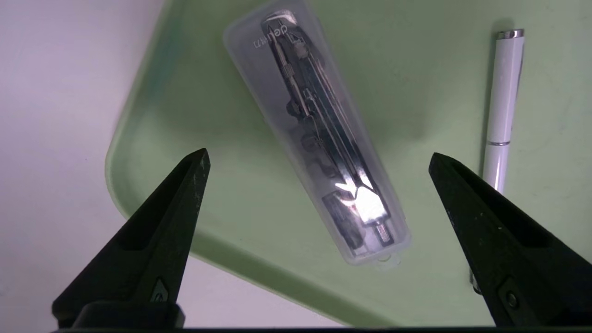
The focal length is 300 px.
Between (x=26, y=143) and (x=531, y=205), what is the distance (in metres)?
0.256

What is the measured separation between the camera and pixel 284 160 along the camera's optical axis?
0.144m

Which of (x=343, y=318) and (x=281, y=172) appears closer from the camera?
(x=281, y=172)

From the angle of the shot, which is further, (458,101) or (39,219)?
(39,219)

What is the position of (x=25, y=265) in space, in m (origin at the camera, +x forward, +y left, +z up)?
(0.171, 0.157, -0.056)

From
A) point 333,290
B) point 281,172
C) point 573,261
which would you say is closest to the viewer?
point 573,261

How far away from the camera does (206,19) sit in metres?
0.121

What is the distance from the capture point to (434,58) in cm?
12.6

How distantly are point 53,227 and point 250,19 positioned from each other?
15.4 cm

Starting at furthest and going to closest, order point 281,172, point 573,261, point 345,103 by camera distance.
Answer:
1. point 281,172
2. point 345,103
3. point 573,261

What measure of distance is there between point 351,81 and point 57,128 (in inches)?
5.49

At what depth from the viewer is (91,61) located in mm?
129

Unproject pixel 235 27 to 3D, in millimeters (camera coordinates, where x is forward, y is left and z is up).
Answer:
(112, 22, 53)

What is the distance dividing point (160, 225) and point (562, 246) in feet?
0.343

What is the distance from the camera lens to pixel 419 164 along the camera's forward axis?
14.5cm

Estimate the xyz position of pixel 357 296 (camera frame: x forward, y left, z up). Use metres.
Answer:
(0.178, -0.037, -0.077)

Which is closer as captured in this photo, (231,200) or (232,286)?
(231,200)

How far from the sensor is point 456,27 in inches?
4.80

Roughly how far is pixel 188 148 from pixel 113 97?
0.132ft

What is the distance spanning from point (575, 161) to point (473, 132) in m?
0.056

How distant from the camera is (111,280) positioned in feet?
0.216

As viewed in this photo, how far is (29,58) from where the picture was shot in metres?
0.128

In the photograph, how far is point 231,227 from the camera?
0.522 feet
